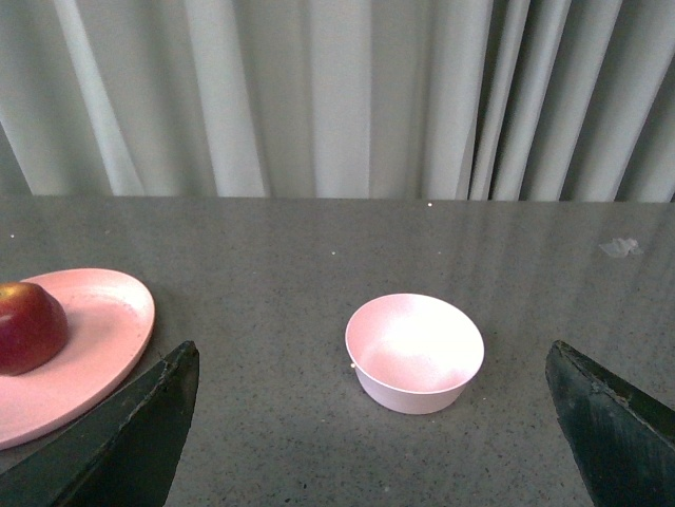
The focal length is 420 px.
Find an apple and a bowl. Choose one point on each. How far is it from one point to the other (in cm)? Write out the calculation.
Apple: at (34, 322), depth: about 39.0 cm
Bowl: at (416, 349), depth: about 43.2 cm
Difference in the image plane: about 36.7 cm
Depth difference = 43.2 - 39.0 = 4.2 cm
Total distance = sqrt(difference in the image plane^2 + depth difference^2) = sqrt(36.7^2 + 4.2^2) = 36.9 cm
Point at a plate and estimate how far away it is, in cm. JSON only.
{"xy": [109, 306], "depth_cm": 48.5}
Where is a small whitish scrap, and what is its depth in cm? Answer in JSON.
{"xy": [619, 247], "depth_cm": 60.2}
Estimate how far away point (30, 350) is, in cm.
38.8
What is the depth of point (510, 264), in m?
0.57
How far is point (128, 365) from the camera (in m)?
0.39
